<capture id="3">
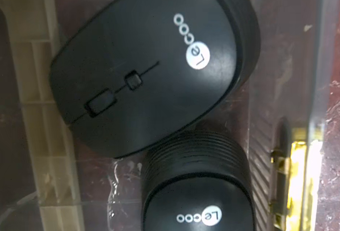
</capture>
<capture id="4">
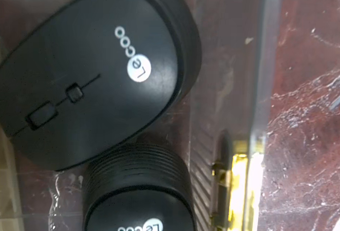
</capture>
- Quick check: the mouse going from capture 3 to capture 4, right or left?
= left
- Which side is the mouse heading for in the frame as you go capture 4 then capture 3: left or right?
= right
